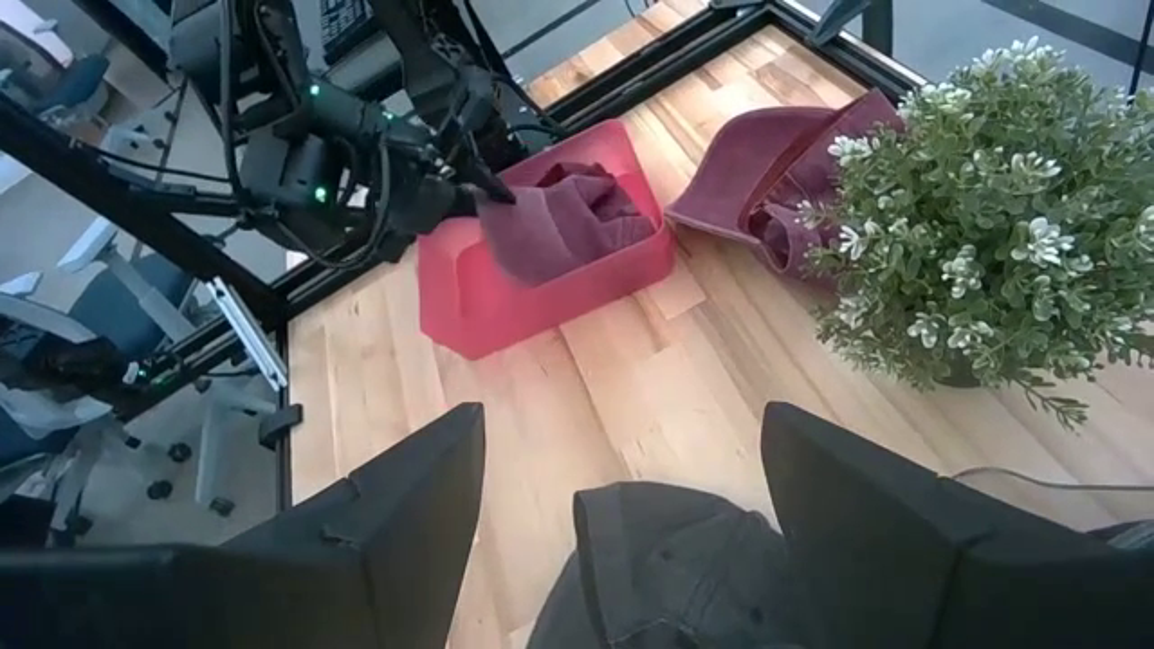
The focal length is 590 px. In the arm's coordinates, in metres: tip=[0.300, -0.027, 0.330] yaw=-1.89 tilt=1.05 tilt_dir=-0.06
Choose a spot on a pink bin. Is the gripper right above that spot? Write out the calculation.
Pink bin: at (514, 307)
Where the gripper would land: below the picture
Gap right in the picture ≈ -0.192 m
Gap up in the picture ≈ 0.283 m
Picture right, in the arm's axes = (cos(yaw), sin(yaw)) = (cos(-1.89), sin(-1.89)) = (-0.314, -0.949)
Picture up, in the arm's axes = (-sin(yaw), cos(yaw)) = (0.949, -0.314)
Move = gap right × picture right + gap up × picture up = -0.192 × (-0.314, -0.949) + 0.283 × (0.949, -0.314) = (0.329, 0.093) m
Target = tip + move = (0.300, -0.027) + (0.329, 0.093) = (0.629, 0.066) m
Length of the move = √(0.329² + 0.093²) = 0.342 m
Lined up (within 0.02 m)? 0.342 ≥ 0.02, so no
